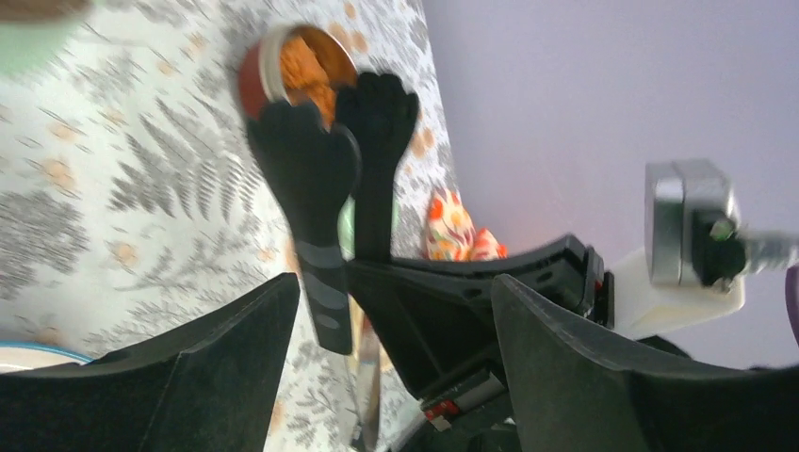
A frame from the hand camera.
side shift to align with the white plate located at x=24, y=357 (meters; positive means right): -0.186
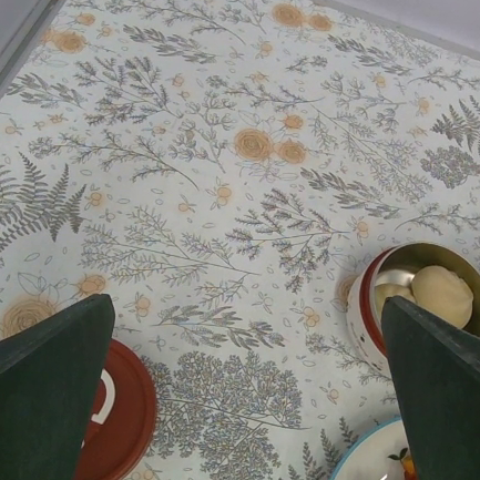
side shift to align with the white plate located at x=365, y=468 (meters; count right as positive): 0.086
